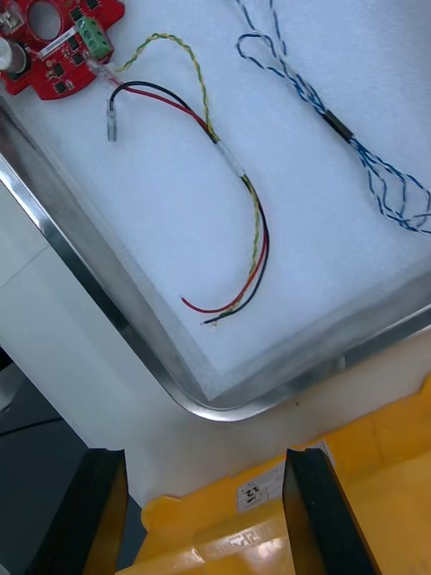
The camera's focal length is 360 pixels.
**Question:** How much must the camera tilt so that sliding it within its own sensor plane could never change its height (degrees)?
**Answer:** about 20°

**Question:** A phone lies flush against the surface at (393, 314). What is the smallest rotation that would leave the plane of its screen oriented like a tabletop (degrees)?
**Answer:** about 82°

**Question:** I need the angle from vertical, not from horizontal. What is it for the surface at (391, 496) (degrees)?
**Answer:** about 71°

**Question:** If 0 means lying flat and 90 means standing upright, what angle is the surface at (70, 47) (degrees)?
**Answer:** about 6°

